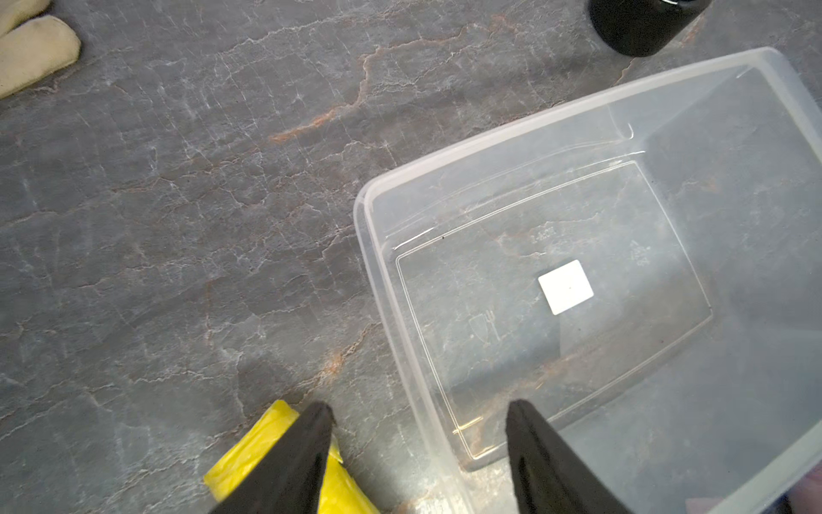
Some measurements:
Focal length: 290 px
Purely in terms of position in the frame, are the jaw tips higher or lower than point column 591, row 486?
In the frame, the jaw tips appear higher than point column 591, row 486.
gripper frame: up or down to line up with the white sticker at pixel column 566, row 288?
The gripper should go down.
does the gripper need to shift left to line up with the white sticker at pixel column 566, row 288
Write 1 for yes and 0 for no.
0
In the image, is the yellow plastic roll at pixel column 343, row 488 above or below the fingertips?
The yellow plastic roll at pixel column 343, row 488 appears below the fingertips in the image.
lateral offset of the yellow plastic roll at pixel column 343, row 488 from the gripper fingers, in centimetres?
I'd say 3.9 centimetres to the left.
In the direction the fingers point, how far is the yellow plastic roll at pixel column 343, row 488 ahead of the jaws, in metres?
About 0.025 metres along the axis.
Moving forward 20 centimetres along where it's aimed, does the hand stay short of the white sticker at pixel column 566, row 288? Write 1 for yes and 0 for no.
0
